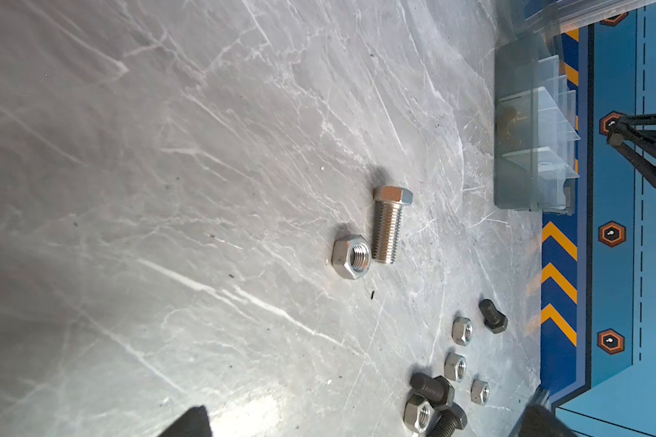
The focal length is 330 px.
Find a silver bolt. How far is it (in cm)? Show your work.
Pixel: (393, 197)
Edges: (391, 263), (393, 187)
Size in the image = √((393 - 391)² + (263 - 187)²) = 76 px
True size ≈ 4.9 cm
Depth = focal length · true size / size in the image = 330 · 4.9 / 76 = 21.3 cm
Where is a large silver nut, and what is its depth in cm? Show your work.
Pixel: (351, 258)
Edges: (331, 257), (370, 257)
Size in the image = 370 - 331 = 39 px
True size ≈ 2.6 cm
Depth = focal length · true size / size in the image = 330 · 2.6 / 39 = 22.0 cm
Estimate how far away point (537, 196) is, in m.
0.391
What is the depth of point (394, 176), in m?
0.251
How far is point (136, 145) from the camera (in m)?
0.123
